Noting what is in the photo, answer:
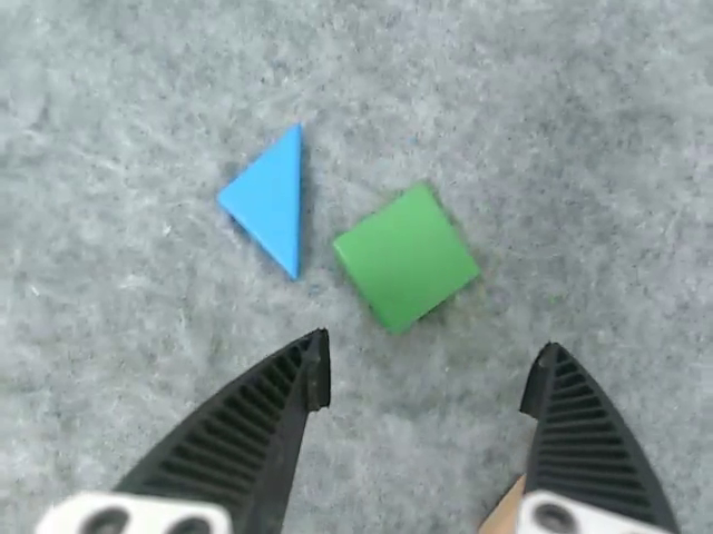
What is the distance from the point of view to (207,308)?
158mm

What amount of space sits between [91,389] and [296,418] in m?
0.084

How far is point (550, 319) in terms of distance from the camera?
173 mm

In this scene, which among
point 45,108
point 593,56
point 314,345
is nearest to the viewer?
point 314,345

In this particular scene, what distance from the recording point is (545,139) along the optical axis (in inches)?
6.82

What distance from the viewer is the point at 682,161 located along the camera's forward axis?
18.0 cm

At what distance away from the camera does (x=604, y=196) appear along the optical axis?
6.94 inches

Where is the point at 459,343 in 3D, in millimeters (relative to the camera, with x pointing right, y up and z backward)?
(31, -25, -169)

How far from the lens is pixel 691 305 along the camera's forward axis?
7.14 inches

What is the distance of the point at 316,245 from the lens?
0.163 m

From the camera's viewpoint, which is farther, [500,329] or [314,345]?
[500,329]

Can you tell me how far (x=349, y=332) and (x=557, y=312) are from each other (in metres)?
0.072

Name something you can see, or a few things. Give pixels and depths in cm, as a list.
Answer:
- light blue triangle [273, 206]: 15.2 cm
- green square [407, 256]: 15.7 cm

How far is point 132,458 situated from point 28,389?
0.122 ft

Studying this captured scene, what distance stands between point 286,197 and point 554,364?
0.291 ft

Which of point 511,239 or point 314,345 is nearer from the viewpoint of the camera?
point 314,345

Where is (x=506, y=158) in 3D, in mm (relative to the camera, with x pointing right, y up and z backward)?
(47, 37, -172)

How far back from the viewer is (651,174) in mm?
179
